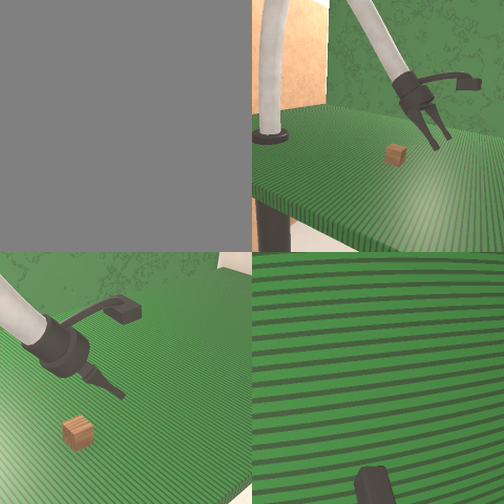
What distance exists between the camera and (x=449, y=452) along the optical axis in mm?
213

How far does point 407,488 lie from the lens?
0.657ft

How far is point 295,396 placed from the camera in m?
0.177

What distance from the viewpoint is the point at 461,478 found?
217mm

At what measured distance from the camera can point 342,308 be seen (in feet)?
0.627
